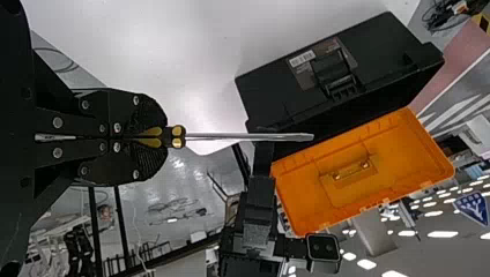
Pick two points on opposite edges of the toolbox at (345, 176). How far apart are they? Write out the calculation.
True size ≈ 35.9 cm
Endpoints: (282, 203), (432, 140)
Apparent size = √((432 − 282)² + (203 − 140)²) = 163 px
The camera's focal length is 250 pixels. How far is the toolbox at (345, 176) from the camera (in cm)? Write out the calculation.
Distance from the camera = focal length × true size / apparent size = 250 × 35.9 / 163 = 55.1 cm
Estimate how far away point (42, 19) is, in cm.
28.4
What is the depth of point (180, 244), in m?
6.974
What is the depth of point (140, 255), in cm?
655.5
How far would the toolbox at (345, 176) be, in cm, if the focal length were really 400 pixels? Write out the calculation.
Distance from the camera = focal length × true size / apparent size = 400 × 35.9 / 163 = 88.1 cm
